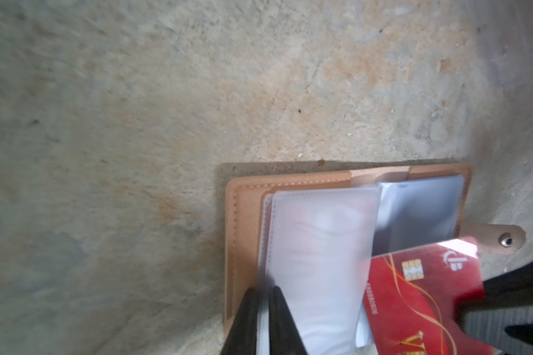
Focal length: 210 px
Sweeping your gaze from the left side of the picture, which of the metal snap at pixel (x=507, y=239) or the red card at pixel (x=423, y=297) would you notice earlier? the red card
If a line-scan sensor read this frame column by column starting from the right edge, which would it capture first, the red card at pixel (x=423, y=297) or the metal snap at pixel (x=507, y=239)? the metal snap
